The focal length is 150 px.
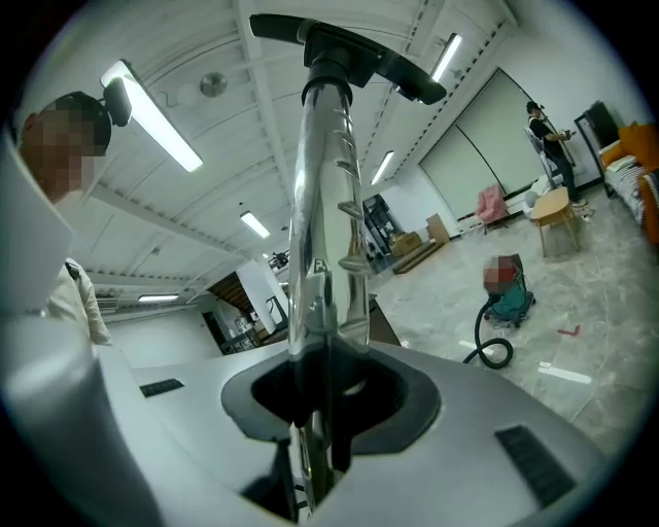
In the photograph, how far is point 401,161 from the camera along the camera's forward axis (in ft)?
13.28

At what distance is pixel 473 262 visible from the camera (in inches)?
80.77

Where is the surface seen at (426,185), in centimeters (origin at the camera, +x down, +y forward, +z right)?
(-241.3, 411.7, 302.2)

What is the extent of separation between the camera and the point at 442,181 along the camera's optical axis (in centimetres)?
365.6

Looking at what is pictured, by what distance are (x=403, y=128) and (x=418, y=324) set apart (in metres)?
3.82

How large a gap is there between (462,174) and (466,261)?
257.1cm

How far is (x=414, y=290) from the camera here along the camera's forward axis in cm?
264.8

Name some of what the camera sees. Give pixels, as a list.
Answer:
- tube (324, 236)

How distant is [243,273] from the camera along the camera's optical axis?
4406 millimetres

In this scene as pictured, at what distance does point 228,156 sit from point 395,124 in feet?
10.21

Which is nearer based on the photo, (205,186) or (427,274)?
(205,186)

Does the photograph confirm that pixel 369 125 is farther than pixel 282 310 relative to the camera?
No

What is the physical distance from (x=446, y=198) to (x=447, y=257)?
2087mm

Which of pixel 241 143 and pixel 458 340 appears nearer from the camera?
pixel 458 340

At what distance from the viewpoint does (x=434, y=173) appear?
3754 mm

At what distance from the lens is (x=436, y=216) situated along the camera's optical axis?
4.31 m

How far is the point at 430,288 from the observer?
229.9 centimetres

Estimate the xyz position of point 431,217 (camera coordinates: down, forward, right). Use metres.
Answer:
(-1.485, 4.468, 3.337)
